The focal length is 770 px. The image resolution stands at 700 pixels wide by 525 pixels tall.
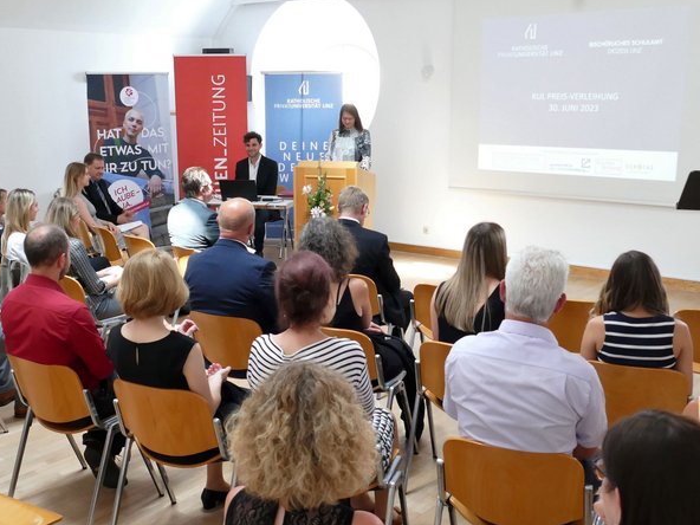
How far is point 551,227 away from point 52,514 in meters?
7.32

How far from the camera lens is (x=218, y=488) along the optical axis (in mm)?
3663

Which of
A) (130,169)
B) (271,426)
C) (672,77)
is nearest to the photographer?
(271,426)

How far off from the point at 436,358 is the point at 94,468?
6.25 feet

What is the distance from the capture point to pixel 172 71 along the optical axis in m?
10.9

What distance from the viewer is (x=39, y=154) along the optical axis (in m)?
9.27

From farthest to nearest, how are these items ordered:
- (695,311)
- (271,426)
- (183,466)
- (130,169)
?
(130,169) → (695,311) → (183,466) → (271,426)

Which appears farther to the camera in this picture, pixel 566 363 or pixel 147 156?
pixel 147 156

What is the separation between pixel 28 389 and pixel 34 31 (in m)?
6.92

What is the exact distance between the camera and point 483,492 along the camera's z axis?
2.60 meters

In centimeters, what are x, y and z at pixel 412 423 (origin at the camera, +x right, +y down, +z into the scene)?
(32, 85, 406)

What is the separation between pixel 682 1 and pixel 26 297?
22.5ft

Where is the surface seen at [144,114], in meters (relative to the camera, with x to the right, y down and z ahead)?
(-2.63, -1.90, 9.72)

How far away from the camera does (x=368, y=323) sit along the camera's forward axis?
397cm

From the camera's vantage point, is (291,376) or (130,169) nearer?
(291,376)

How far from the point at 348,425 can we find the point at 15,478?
2574 mm

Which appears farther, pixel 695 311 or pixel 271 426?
pixel 695 311

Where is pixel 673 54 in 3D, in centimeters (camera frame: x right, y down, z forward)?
(317, -204, 781)

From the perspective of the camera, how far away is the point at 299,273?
2.80m

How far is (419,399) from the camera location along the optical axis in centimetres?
402

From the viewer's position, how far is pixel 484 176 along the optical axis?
30.2ft

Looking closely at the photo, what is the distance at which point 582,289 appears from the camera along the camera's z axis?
8.14 meters

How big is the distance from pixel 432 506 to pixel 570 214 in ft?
18.8
